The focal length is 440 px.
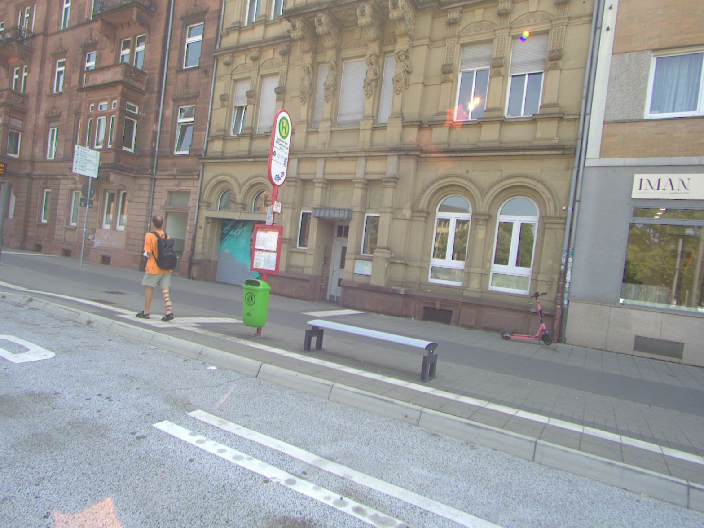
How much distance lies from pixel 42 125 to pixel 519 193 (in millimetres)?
25932

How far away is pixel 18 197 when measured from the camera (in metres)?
24.9

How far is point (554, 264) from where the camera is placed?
11.8 metres

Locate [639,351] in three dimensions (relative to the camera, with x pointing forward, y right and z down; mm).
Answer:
(10759, 6699, 1982)

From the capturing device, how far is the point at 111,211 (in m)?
22.4

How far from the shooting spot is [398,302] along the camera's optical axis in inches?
519

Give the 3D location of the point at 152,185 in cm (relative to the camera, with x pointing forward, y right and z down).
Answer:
(1932, -891, -337)

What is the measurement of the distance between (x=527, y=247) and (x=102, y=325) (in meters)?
17.4

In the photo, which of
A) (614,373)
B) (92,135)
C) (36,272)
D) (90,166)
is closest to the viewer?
(614,373)

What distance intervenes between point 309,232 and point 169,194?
24.3 feet

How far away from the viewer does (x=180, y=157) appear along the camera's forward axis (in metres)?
18.6

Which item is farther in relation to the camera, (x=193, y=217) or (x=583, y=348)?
(x=193, y=217)

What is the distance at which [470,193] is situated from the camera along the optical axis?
1305cm

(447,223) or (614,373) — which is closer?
(614,373)

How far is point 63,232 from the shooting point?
2282 centimetres

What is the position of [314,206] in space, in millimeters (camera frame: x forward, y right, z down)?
(14843, -1273, -1845)

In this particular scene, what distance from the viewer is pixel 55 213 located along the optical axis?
23307 millimetres

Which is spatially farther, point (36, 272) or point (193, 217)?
point (193, 217)

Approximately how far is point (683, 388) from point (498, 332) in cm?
481

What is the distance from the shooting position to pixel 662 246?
15532 mm

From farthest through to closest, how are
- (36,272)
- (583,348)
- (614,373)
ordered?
(36,272), (583,348), (614,373)

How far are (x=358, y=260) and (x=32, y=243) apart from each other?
21010 millimetres

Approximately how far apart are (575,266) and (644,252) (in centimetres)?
604
